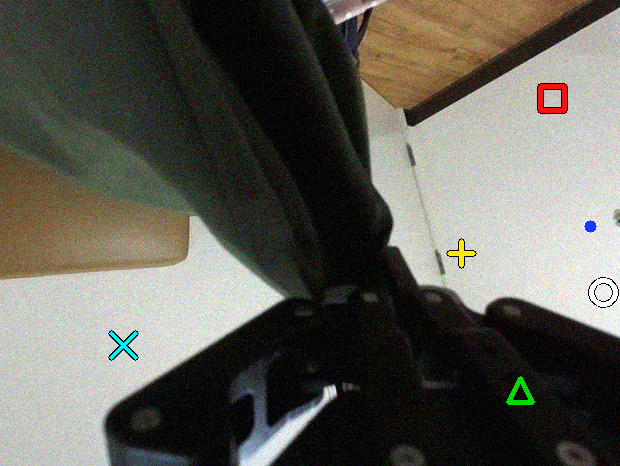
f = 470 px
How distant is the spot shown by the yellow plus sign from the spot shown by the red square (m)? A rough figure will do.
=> approximately 0.8 metres
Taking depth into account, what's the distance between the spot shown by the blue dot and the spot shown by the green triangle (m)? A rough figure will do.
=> approximately 2.3 metres
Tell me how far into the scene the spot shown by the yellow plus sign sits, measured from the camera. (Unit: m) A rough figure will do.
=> approximately 2.4 metres
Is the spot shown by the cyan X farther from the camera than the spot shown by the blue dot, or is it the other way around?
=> the spot shown by the blue dot
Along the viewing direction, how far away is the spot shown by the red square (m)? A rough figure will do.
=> approximately 2.2 metres
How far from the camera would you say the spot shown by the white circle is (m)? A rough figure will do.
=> approximately 2.0 metres
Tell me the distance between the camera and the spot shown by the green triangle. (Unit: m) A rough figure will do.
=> approximately 0.1 metres
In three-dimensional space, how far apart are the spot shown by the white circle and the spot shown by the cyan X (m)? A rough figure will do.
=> approximately 1.9 metres
